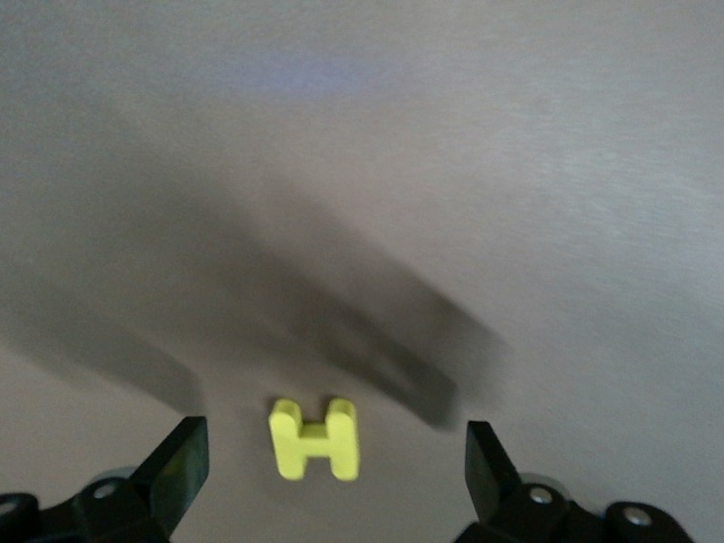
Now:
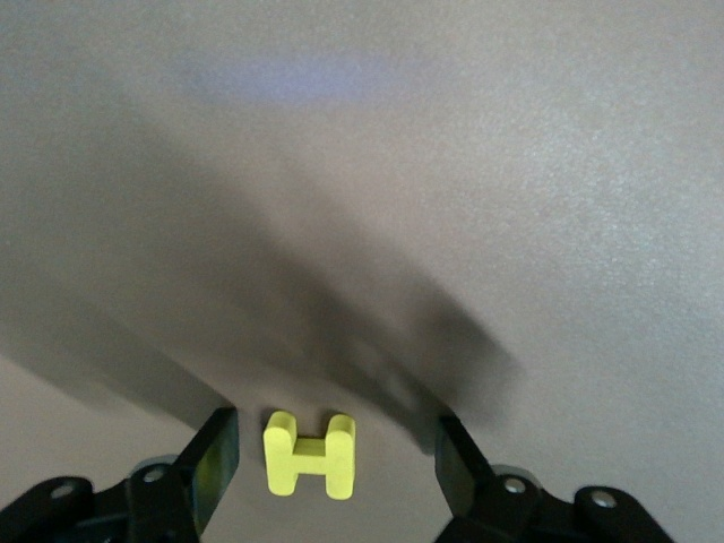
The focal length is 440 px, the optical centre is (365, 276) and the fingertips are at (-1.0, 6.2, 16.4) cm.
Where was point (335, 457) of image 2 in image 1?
[338, 439]
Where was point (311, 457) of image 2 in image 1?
[316, 440]
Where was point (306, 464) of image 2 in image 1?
[311, 447]
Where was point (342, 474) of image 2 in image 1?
[346, 456]
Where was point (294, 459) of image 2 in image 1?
[300, 443]
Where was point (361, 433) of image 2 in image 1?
[362, 416]
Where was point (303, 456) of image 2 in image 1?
[309, 440]
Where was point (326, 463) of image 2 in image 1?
[330, 445]
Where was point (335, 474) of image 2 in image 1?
[340, 456]
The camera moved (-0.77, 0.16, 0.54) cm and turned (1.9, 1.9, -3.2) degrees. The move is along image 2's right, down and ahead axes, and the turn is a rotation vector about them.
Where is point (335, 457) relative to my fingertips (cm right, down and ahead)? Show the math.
Match in image 1: (338, 439)
Lens distortion: small
Corrected for the turn = (338, 439) rotated by (-1.9, -1.9, 3.2) degrees = (313, 454)
Shift in x = 313 - 335 = -22 px
Pixels from centre = 313 - 365 = -52 px
Depth = (focal length * move right - pixels from centre * move ahead) / shift = (440 * (-0.77) - (-52) * 0.54) / (-22) = (-338.8 - (-28.08)) / (-22) = -310.72 / (-22) = 14.1 cm
Right of the camera = (x - centre x) * depth / focal length = (335 - 365) * 14.1 / 440 = -1.0 cm
Down from the camera = (y - centre y) * depth / focal length = (457 - 276) * 14.1 / 440 = 5.8 cm
From the fingertips = (right, down, depth) - fingertips = (-1.0, 5.8, 14.1) - (-1.0, 6.2, 16.4) = (0.0, -0.4, -2.3) cm
Would closing now pinch that exact spot? yes
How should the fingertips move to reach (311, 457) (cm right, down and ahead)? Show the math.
Match in image 1: (316, 440)
Lens distortion: small
Corrected for the turn = (316, 440) rotated by (-1.9, -1.9, 3.2) degrees = (291, 454)
Shift in x = 291 - 311 = -20 px
Pixels from centre = 291 - 365 = -74 px
Depth = (focal length * move right - pixels from centre * move ahead) / shift = (440 * (-0.77) - (-74) * 0.54) / (-20) = (-338.8 - (-39.96)) / (-20) = -298.84 / (-20) = 14.9 cm
Right of the camera = (x - centre x) * depth / focal length = (311 - 365) * 14.9 / 440 = -1.8 cm
Down from the camera = (y - centre y) * depth / focal length = (457 - 276) * 14.9 / 440 = 6.1 cm
From the fingertips = (right, down, depth) - fingertips = (-1.8, 6.1, 14.9) - (-1.0, 6.2, 16.4) = (-0.8, -0.1, -1.5) cm
Would closing now pinch that exact spot? yes
